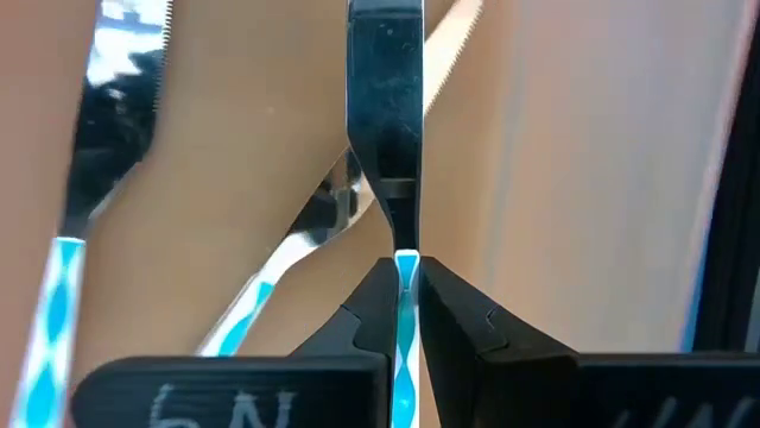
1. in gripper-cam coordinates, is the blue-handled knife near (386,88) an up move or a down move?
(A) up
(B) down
A
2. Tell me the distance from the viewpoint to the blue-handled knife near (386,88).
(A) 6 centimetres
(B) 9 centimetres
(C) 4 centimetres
B
